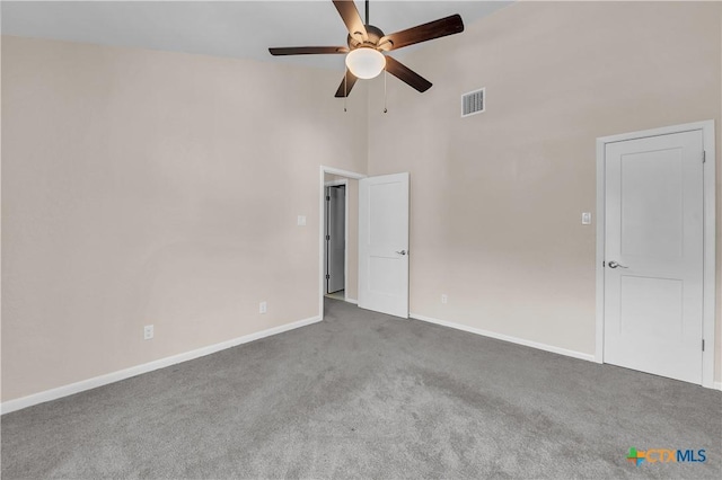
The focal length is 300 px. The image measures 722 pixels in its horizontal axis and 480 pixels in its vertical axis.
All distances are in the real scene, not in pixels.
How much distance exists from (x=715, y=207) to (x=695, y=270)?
50 centimetres

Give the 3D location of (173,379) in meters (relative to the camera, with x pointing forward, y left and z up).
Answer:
(2.48, 1.54, -1.15)

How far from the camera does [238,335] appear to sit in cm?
321

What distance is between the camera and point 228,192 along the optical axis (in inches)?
122

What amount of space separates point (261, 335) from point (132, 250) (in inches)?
59.8

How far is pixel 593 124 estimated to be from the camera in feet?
9.21

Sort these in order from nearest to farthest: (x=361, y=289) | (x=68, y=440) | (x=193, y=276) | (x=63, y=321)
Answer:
(x=68, y=440), (x=63, y=321), (x=193, y=276), (x=361, y=289)

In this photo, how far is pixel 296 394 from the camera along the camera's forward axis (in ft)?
7.43

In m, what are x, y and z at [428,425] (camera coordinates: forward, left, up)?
(1.92, -0.43, -1.18)

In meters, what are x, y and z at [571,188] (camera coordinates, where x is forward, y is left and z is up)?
(2.93, -2.04, 0.50)

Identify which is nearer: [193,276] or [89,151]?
[89,151]

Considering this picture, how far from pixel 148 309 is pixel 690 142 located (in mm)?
4669

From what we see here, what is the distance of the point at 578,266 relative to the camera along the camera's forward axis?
290cm

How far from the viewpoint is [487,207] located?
137 inches

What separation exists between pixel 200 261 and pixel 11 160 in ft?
4.61

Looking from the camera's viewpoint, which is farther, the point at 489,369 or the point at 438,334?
the point at 438,334

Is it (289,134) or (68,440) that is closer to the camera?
(68,440)

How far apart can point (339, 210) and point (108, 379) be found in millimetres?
4052

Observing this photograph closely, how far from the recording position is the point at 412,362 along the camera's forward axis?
9.27 ft

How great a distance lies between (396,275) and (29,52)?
393 cm

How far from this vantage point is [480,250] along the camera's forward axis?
353 centimetres

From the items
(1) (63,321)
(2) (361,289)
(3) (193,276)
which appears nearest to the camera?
(1) (63,321)

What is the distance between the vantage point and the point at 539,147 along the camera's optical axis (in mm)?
3109
